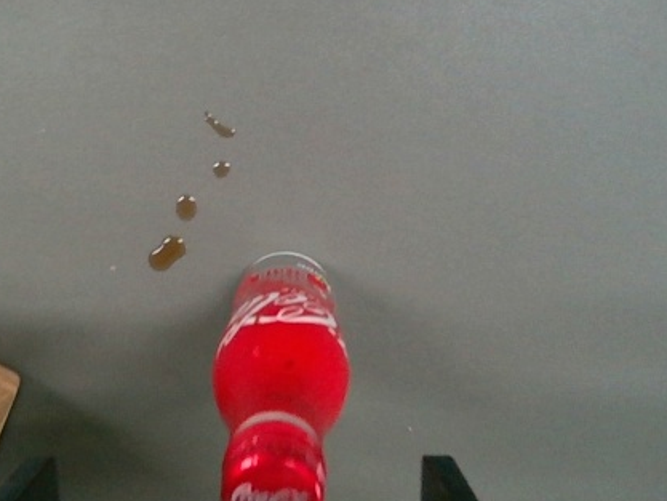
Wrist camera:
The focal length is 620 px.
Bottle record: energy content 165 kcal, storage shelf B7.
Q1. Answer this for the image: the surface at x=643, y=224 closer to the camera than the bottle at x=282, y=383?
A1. No.

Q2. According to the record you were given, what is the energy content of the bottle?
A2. The bottle's energy content is 165 kcal.

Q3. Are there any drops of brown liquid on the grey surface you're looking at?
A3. Yes, there are.

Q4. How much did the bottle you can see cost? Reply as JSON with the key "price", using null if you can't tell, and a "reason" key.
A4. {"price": null, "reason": "I can't tell the price from the photo."}

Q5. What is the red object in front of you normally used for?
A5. Holding a drink

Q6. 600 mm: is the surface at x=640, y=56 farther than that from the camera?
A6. No.

